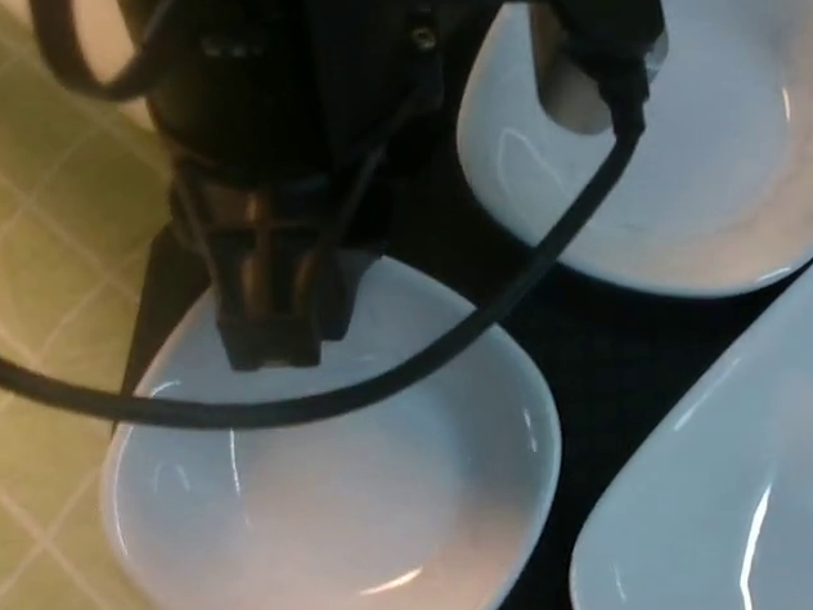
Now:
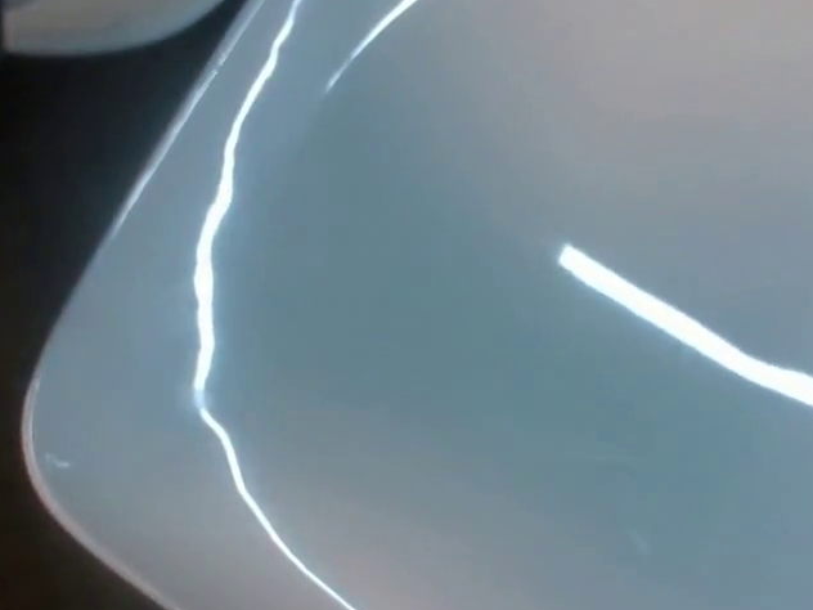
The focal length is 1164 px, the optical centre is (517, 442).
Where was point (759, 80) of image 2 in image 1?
out of view
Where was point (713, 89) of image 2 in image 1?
out of view
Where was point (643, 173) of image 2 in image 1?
out of view
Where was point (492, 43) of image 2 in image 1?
out of view
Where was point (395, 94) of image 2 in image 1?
out of view
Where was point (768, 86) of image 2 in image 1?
out of view
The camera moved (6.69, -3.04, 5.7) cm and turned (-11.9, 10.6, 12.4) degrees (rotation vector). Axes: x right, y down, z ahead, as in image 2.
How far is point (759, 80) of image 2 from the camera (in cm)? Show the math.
In image 1: out of view, so can't triangulate
Depth ≈ 29.1 cm
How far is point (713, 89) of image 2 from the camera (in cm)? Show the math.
In image 1: out of view, so can't triangulate
Depth ≈ 29.1 cm
